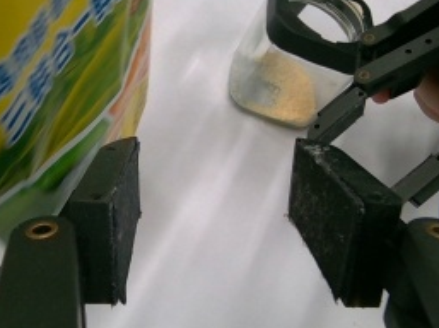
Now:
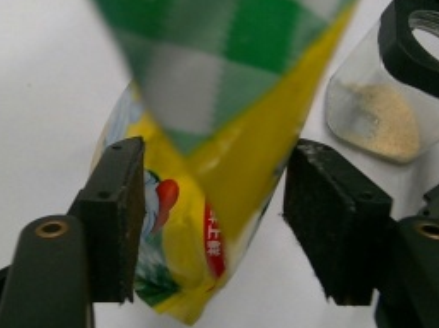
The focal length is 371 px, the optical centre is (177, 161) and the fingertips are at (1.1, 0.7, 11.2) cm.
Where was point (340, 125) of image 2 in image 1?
[244, 96]
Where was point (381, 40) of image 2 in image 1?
[268, 14]
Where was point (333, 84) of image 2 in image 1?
[238, 58]
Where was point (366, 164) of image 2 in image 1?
[267, 130]
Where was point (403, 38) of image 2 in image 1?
[282, 11]
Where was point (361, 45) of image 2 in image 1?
[255, 20]
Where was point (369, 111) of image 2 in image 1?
[271, 82]
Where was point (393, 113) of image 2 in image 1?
[293, 83]
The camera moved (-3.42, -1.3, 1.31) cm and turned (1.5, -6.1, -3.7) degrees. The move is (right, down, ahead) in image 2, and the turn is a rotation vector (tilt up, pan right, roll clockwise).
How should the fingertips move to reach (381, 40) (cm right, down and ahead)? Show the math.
Match in image 1: (268, 14)
Lens distortion: small
Without the rotation = (268, 14) rotated by (-1.5, 6.1, 3.7) degrees = (319, 28)
Disparity in x = 319 - 381 = -62 px
Pixels from centre = 319 - 177 = 142 px
Depth = (focal length * move right - pixels from centre * move ahead) / disparity = (371 * (-3.42) - 142 * 1.31) / (-62) = (-1268.82 - 186.02) / (-62) = -1454.84 / (-62) = 23.5 cm
Right of the camera ≈ 13.1 cm
Down from the camera ≈ -7.8 cm
Offset = (right, down, depth) - fingertips = (13.1, -7.8, 23.5) - (1.1, 0.7, 11.2) = (12.0, -8.5, 12.3) cm
If I closed now, would that point be between the fingertips? no
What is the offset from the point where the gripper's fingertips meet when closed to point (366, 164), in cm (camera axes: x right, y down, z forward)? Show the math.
Match in image 1: (267, 130)
Lens distortion: small
Without the rotation = (267, 130) rotated by (-1.5, 6.1, 3.7) degrees = (311, 146)
Disparity in x = 311 - 366 = -55 px
Pixels from centre = 311 - 177 = 134 px
Depth = (focal length * move right - pixels from centre * move ahead) / disparity = (371 * (-3.42) - 134 * 1.31) / (-55) = (-1268.82 - 175.54) / (-55) = -1444.36 / (-55) = 26.3 cm
Right of the camera = (x - centre x) * depth / focal length = (366 - 177) * 26.3 / 371 = 13.4 cm
Down from the camera = (y - centre y) * depth / focal length = (164 - 161) * 26.3 / 371 = 0.2 cm
Offset = (right, down, depth) - fingertips = (13.4, 0.2, 26.3) - (1.1, 0.7, 11.2) = (12.3, -0.5, 15.1) cm
If I closed now, would that point be between the fingertips? no
